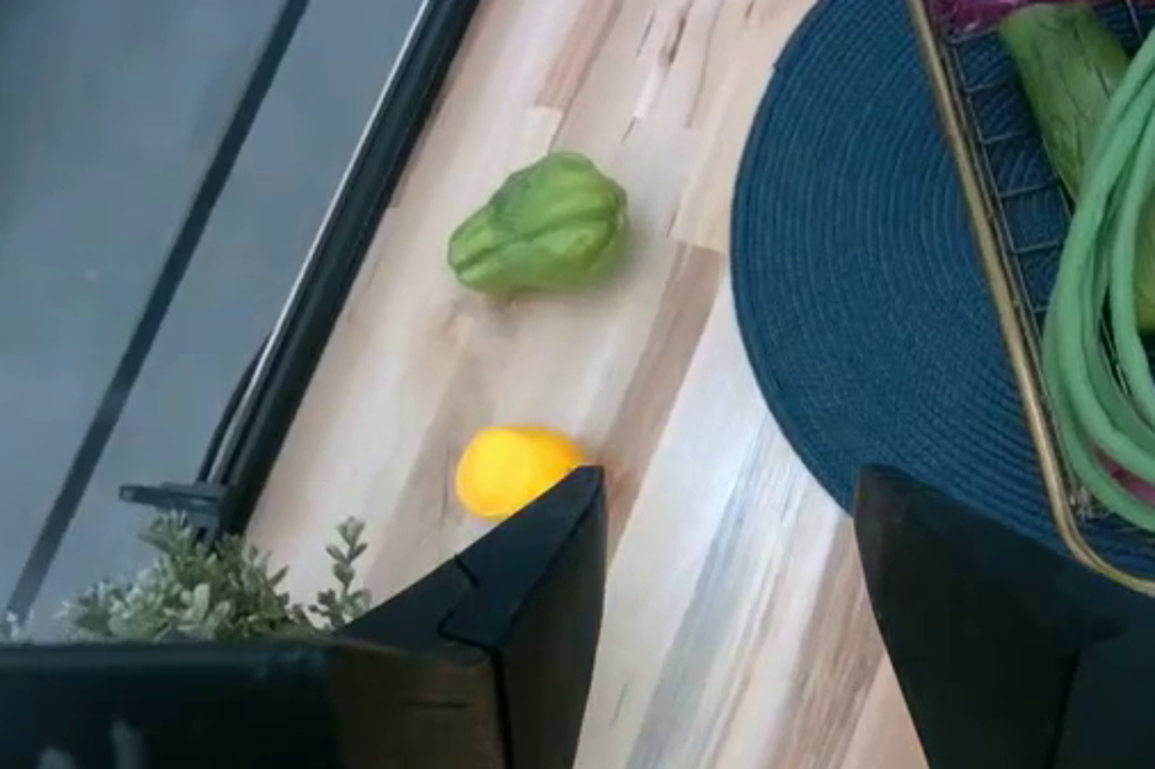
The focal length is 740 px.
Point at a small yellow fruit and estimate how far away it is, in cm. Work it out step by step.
Pixel: (514, 466)
Edges: (456, 498), (557, 431)
Apparent size = sqrt((557 - 456)^2 + (498 - 431)^2) = 121 px
Real size ≈ 5.9 cm
Distance from the camera = focal length * real size / apparent size = 740 * 5.9 / 121 = 36.1 cm
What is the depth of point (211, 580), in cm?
27.3
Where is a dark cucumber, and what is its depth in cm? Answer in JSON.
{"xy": [1073, 90], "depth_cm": 30.7}
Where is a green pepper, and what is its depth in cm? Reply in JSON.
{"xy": [535, 222], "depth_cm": 36.0}
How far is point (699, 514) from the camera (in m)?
0.36
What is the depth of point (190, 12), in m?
1.97
